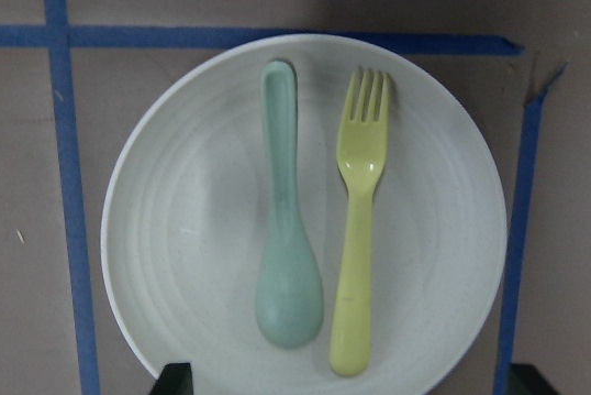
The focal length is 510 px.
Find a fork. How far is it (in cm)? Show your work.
Position in the image: (361, 145)
Edges: (346, 375), (366, 70)
Size in the image = sqrt((366 - 346)^2 + (375 - 70)^2) = 306 px
Real size: about 15.7 cm
Depth = focal length * real size / size in the image = 510 * 15.7 / 306 = 26.2 cm
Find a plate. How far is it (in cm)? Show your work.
Position in the image: (184, 219)
Edges: (145, 115), (461, 354)
Size in the image = sqrt((461 - 145)^2 + (354 - 115)^2) = 396 px
Real size: about 20.6 cm
Depth = focal length * real size / size in the image = 510 * 20.6 / 396 = 26.5 cm
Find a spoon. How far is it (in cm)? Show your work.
Position in the image: (288, 294)
Edges: (289, 64), (289, 348)
Size in the image = 348 - 64 = 284 px
Real size: about 14.8 cm
Depth = focal length * real size / size in the image = 510 * 14.8 / 284 = 26.6 cm
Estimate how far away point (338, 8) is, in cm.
25.1
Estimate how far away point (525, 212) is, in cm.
28.1
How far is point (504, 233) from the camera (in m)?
0.261
